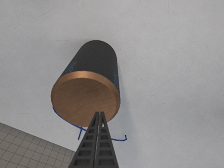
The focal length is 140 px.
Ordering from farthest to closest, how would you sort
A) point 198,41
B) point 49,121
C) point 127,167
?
1. point 127,167
2. point 49,121
3. point 198,41

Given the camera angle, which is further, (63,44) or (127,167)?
(127,167)

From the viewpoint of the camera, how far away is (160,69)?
0.241m

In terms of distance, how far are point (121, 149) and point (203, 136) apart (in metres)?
0.203

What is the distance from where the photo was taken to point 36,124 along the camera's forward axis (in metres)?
0.311

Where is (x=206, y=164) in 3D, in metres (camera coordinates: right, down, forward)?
(0.271, 0.230, 0.391)

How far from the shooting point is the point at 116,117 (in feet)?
0.984

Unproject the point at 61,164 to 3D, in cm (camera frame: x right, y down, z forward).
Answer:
(-21.0, 33.3, 56.6)

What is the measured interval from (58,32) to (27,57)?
7.2 centimetres

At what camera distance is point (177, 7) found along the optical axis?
193mm

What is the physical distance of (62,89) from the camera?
11.8cm

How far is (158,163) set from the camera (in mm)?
388

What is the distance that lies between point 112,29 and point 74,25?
5.7 cm

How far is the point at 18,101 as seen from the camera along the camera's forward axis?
0.911 ft

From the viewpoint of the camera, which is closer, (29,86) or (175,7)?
(175,7)

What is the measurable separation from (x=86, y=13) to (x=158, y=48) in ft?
0.411

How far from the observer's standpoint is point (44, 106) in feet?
0.935

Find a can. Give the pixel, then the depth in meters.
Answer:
[88, 85], 0.116 meters
